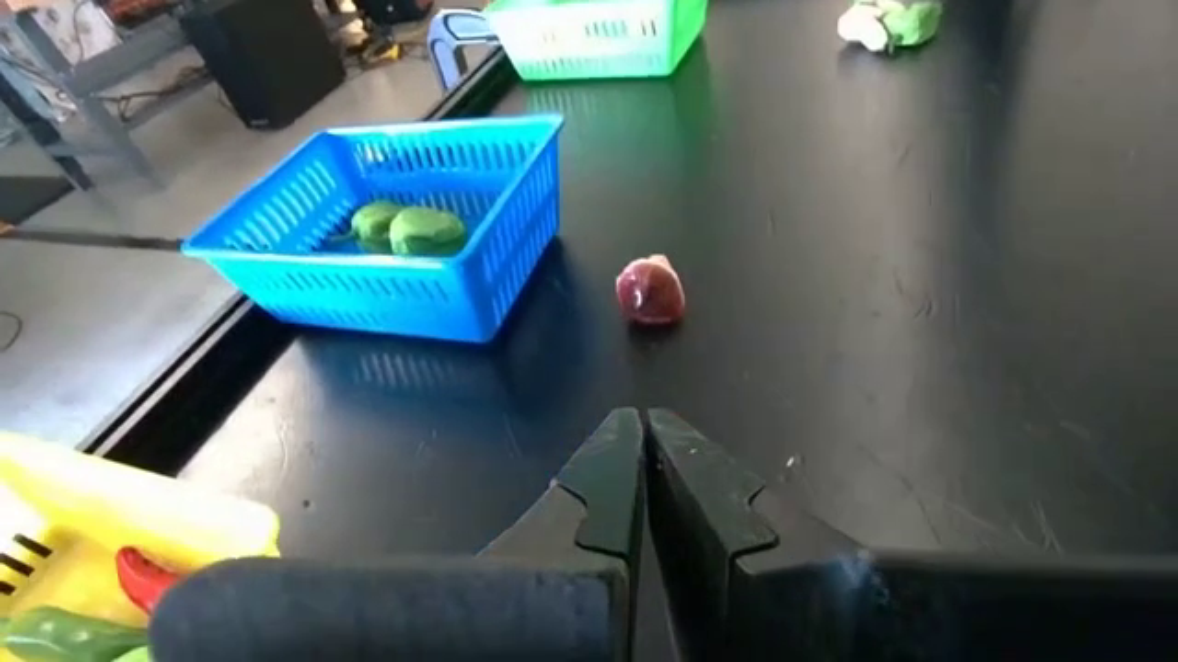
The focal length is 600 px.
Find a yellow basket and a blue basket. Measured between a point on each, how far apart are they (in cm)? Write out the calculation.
Yellow basket: pixel (87, 506), depth ≈ 19.0 cm
Blue basket: pixel (472, 168), depth ≈ 31.3 cm
Gap across the image ≈ 17.4 cm
Depth gap = 31.3 − 19.0 = 12.3 cm
Straight-line distance = √(gap across the image² + depth gap²) = √(17.4² + 12.3²) = 21.3 cm
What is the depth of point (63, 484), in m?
0.187
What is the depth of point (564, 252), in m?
0.299
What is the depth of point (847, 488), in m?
0.183
